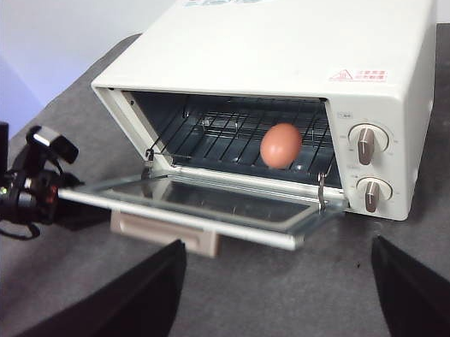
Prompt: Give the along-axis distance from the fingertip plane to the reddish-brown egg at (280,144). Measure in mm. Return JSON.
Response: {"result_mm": 291}

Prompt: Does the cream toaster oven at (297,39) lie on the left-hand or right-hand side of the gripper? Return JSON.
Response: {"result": "right"}

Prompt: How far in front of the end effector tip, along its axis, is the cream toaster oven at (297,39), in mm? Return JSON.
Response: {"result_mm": 319}

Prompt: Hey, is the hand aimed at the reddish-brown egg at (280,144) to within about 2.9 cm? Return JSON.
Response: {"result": false}

